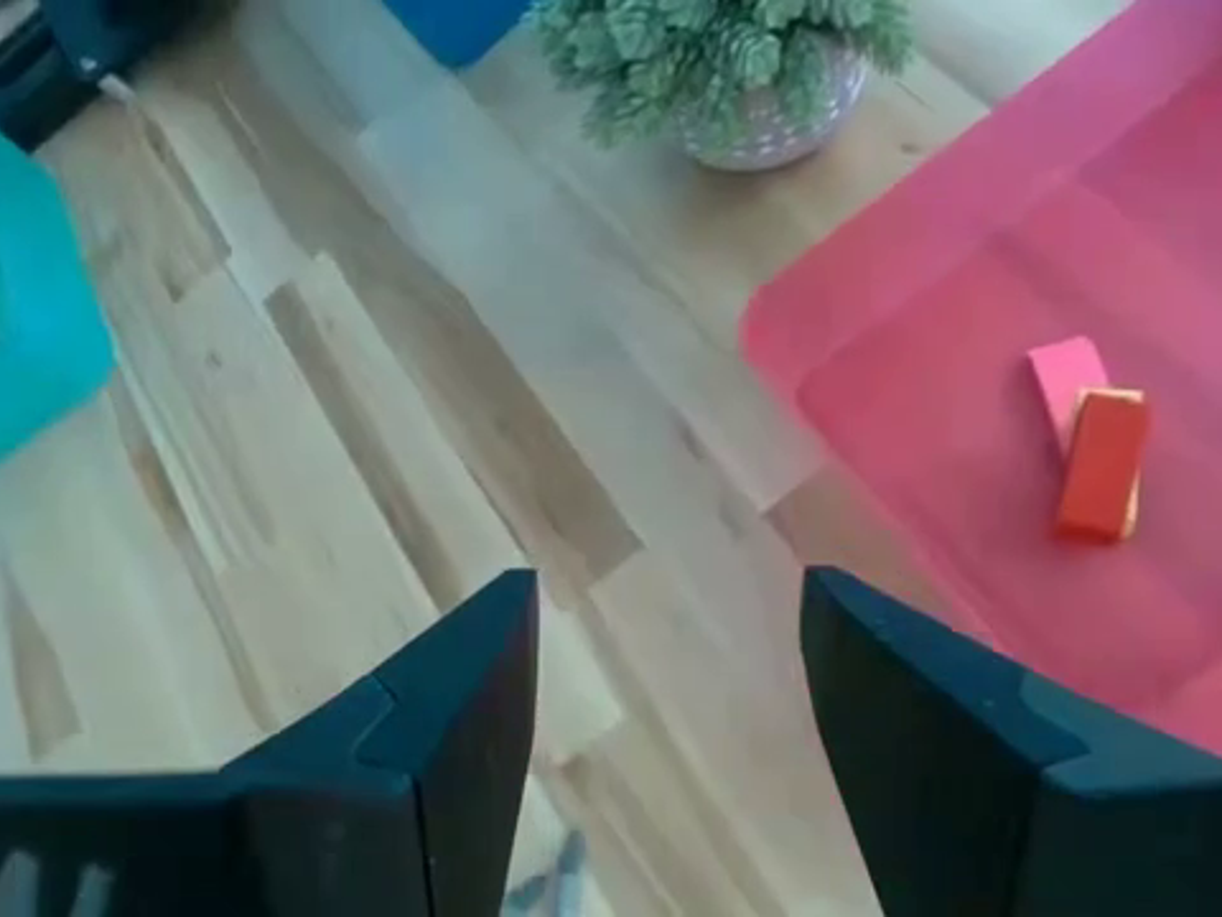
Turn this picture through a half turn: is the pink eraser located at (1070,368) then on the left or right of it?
left

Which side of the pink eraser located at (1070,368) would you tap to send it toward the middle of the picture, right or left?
right

